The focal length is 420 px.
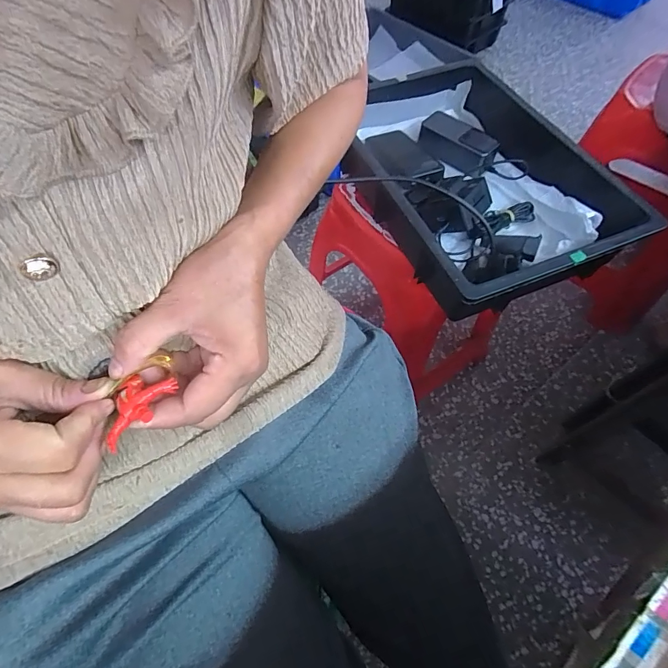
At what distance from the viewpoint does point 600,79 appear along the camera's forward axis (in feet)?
5.620

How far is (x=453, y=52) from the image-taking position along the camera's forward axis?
1681 millimetres

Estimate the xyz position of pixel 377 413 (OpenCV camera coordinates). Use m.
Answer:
(0.038, 0.072, 0.379)

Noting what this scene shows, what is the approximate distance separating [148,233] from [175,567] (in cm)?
23.7

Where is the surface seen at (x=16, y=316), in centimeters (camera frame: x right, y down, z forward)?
(-15.3, -0.8, 19.4)

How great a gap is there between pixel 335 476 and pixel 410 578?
0.134 m

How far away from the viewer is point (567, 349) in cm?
106.6

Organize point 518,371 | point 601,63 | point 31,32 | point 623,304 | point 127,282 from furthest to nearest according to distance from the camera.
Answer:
point 601,63 → point 623,304 → point 518,371 → point 127,282 → point 31,32

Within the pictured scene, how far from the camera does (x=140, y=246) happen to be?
0.654 feet

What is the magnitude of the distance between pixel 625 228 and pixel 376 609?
54.3 cm

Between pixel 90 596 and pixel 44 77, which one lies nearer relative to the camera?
pixel 44 77

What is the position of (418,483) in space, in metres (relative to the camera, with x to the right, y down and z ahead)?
(0.080, 0.143, 0.407)

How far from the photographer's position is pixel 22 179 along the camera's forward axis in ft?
0.478

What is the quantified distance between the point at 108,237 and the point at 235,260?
7.3 cm

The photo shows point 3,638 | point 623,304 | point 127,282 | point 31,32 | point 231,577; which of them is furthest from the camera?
point 623,304

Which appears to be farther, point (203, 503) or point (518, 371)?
point (518, 371)

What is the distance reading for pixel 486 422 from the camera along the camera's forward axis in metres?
0.969

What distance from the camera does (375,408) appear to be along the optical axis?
381 mm

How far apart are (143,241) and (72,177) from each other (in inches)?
1.52

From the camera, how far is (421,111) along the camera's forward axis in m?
0.795

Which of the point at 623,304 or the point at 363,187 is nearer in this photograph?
the point at 363,187

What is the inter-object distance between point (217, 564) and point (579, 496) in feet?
2.737

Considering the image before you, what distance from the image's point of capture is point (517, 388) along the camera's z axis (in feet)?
3.323
